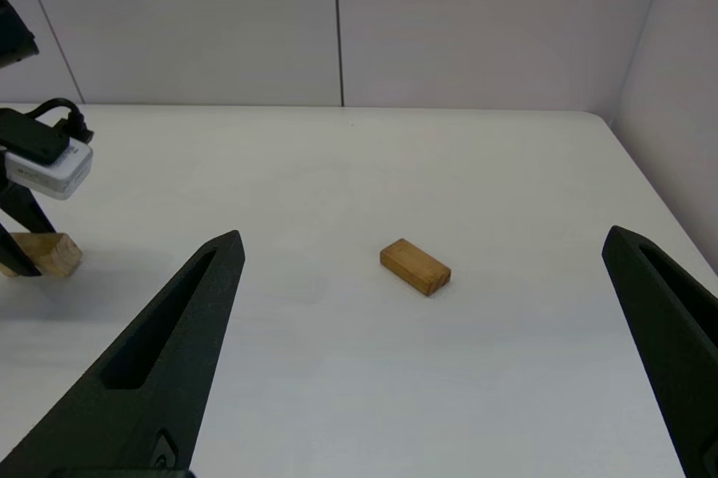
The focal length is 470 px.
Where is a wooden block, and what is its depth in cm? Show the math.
Location: (411, 265)
Endpoints: (386, 247), (442, 285)
Size in pixels = √((442 - 386)² + (285 - 247)²) = 68 px
Real size ≈ 5.9 cm
Distance = focal length · real size / size in pixels = 470 · 5.9 / 68 = 40.8 cm
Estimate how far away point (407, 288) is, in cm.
40.4
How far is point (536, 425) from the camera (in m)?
0.311
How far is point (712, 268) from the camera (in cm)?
45.8
